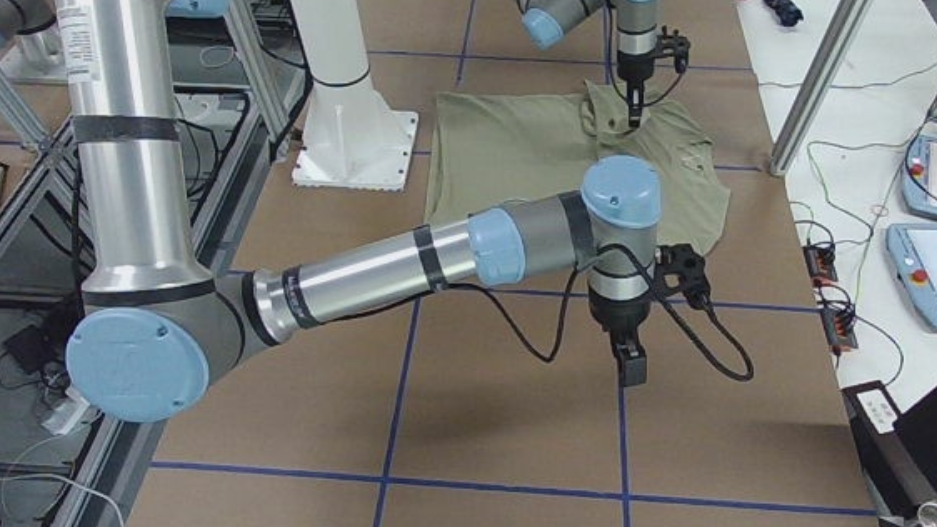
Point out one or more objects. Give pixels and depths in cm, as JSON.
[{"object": "folded navy umbrella", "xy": [779, 0], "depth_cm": 203.3}, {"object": "black power adapter", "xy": [872, 409], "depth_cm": 113.7}, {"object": "orange black connector block", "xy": [819, 257], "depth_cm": 138.1}]
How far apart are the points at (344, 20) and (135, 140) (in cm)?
73.3
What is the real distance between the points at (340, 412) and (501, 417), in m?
0.285
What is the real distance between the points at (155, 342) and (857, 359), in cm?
127.9
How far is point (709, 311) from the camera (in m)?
0.684
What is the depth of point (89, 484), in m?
1.757
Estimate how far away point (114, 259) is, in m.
0.570
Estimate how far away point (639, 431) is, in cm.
107.7
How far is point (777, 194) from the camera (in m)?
1.410
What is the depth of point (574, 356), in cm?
116.0
